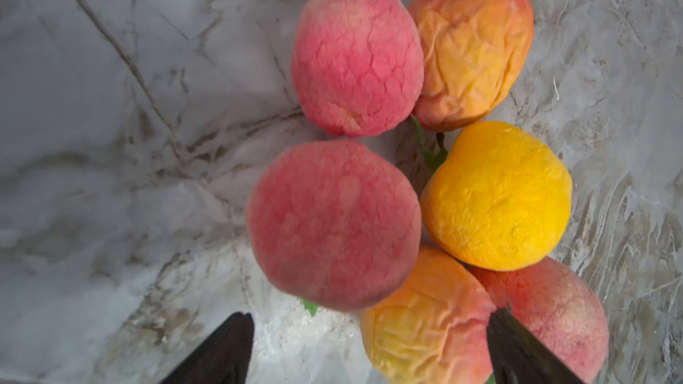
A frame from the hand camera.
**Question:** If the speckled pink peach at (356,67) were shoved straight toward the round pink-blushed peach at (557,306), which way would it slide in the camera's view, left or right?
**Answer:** right

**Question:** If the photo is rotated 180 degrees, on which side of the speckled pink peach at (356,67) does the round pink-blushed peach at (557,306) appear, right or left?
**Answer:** left

